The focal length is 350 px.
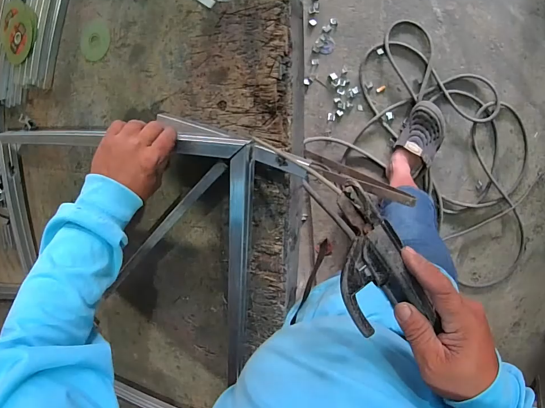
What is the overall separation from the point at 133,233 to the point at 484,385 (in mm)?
560

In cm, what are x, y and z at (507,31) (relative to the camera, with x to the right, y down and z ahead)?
(78.0, -57.2, 84.4)

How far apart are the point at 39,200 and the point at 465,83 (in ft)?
4.078

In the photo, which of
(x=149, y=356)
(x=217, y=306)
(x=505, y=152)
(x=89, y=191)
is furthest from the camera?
(x=505, y=152)

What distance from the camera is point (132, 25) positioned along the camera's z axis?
17.90 inches

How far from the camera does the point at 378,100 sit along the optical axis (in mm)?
1064

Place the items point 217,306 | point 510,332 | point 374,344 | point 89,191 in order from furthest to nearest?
point 510,332 → point 217,306 → point 89,191 → point 374,344

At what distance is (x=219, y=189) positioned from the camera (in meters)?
0.501

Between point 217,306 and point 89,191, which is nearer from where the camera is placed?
point 89,191

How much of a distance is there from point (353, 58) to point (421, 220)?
0.658 metres

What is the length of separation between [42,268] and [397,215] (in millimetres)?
599

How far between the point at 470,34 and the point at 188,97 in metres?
0.955

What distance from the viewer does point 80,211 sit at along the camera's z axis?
0.342 metres

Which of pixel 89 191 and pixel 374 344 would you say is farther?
pixel 89 191

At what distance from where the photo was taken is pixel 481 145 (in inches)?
39.09

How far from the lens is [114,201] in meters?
0.367

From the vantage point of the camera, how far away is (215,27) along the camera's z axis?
0.426 m

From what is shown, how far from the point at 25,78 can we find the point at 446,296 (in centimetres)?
72.1

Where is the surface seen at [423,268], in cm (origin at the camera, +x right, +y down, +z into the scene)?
(12.1, 4.9, 25.7)

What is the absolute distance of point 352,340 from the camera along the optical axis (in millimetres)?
339

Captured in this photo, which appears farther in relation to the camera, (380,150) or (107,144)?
(380,150)

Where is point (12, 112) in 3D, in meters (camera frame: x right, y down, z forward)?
(-0.562, -0.217, 0.589)

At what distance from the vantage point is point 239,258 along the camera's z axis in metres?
0.457
